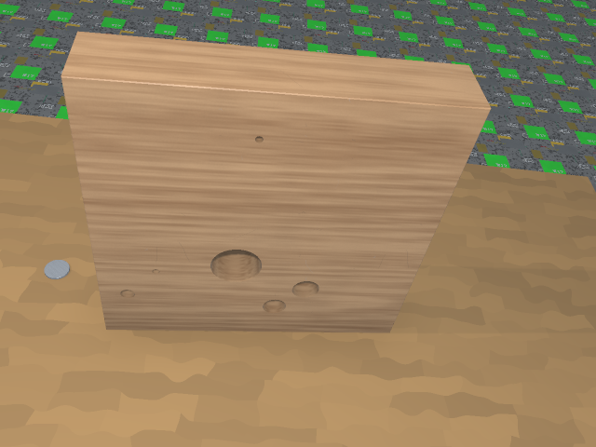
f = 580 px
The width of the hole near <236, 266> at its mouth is 0.03 metres.
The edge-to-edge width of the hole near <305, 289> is 0.02 metres.
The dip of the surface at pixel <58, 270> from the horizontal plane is 0°.
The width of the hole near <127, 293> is 0.01 metres.
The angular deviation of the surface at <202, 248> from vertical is 0°.
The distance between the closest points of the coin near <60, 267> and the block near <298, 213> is 0.04 metres.
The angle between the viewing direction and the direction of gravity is 45°.
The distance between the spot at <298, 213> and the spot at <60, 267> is 0.21 metres.
